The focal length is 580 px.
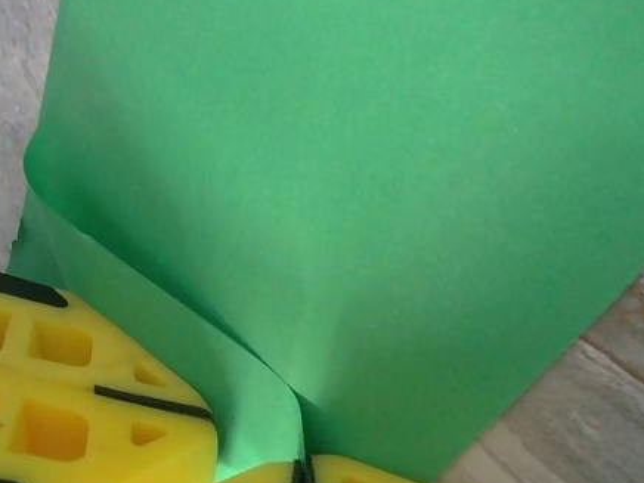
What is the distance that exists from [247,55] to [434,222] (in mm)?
35

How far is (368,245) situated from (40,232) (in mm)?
76

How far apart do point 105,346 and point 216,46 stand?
0.055 m

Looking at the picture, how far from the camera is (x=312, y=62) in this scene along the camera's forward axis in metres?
0.076

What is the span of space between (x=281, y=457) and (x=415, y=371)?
31 mm

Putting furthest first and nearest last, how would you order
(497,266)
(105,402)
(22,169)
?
(22,169)
(105,402)
(497,266)

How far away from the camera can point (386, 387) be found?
8.1cm

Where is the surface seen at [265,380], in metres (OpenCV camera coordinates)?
(-0.009, 0.023, 0.093)

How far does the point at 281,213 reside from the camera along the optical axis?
8.4 centimetres

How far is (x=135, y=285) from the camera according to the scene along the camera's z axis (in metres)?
0.103

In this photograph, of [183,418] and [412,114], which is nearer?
[412,114]

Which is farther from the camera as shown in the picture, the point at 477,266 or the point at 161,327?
the point at 161,327

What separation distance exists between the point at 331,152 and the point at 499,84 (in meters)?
0.023

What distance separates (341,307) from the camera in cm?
8.2

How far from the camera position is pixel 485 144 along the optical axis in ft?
0.219

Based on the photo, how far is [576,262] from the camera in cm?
6.4

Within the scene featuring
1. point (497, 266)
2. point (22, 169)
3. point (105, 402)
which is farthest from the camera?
point (22, 169)

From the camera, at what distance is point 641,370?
0.209 ft

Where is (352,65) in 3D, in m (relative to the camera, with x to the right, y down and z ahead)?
(0.004, -0.022, 0.073)

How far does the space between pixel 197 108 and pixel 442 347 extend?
50 millimetres

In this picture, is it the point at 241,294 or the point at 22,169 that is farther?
the point at 22,169

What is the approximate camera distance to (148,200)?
0.099 m

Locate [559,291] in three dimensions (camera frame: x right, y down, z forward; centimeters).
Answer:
(2.7, 0.6, 6.6)
